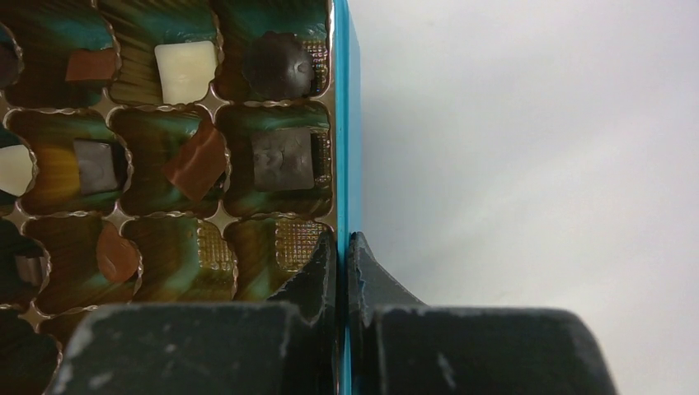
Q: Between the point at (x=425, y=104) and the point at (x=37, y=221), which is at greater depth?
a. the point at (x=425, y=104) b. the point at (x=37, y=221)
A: a
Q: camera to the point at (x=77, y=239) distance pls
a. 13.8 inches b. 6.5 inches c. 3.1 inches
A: b
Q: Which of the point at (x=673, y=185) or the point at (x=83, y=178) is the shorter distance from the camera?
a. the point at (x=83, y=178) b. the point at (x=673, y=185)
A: a
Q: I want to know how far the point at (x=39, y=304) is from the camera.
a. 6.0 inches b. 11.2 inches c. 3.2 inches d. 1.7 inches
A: a
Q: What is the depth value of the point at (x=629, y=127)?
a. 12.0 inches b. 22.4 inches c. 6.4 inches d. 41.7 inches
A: a
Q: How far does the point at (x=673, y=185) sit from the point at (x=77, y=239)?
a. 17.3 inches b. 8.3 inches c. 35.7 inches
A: a
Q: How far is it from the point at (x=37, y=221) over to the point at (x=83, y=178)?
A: 1.0 inches
